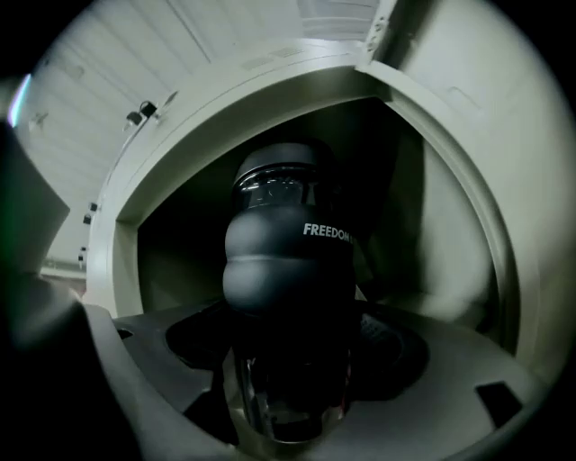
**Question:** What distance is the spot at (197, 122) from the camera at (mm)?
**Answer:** The camera is 66 millimetres from the spot at (197, 122).

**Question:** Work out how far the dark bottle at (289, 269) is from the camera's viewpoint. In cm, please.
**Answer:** Maybe 7.4 centimetres.

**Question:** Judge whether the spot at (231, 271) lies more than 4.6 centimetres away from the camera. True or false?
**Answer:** True

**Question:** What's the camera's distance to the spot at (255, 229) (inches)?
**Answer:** It's 3.1 inches away.

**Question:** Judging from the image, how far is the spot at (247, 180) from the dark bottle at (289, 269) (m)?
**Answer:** The distance is about 0.068 metres.

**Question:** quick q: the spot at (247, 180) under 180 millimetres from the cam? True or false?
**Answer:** True

